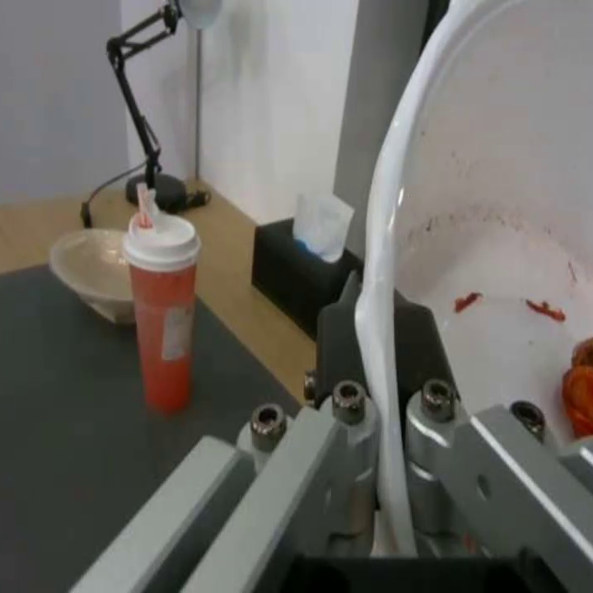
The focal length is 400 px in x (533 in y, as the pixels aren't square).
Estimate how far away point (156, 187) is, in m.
1.014
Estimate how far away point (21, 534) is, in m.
0.402
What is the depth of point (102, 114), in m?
1.329
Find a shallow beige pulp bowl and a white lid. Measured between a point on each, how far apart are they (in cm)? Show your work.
Shallow beige pulp bowl: at (88, 262), depth ≈ 68.4 cm
White lid: at (167, 245), depth ≈ 45.9 cm
Offset across the image ≈ 22.9 cm
Depth offset = 68.4 − 45.9 = 22.5 cm
Total distance = √(offset across the image² + depth offset²) = √(22.9² + 22.5²) = 32.1 cm
